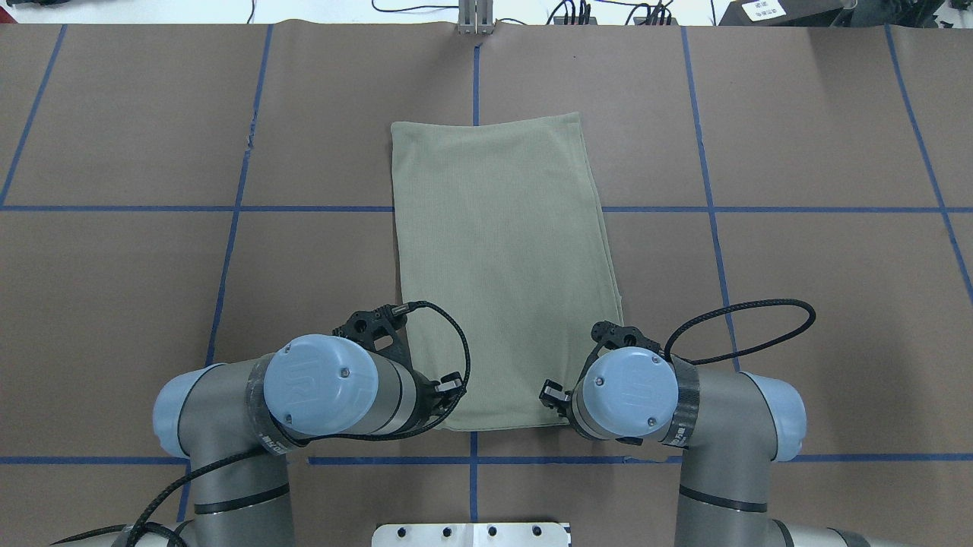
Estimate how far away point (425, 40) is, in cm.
102.7
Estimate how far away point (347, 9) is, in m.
1.200
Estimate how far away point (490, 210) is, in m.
0.889
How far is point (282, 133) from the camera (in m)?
0.943
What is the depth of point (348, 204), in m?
0.898
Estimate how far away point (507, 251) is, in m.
0.862
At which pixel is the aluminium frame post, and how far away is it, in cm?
(475, 17), 99.1 cm
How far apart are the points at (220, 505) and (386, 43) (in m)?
0.871
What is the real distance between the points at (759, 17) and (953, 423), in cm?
81.4
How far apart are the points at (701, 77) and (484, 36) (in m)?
0.417
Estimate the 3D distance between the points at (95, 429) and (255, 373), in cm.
51.1
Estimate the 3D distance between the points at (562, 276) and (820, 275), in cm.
42.0
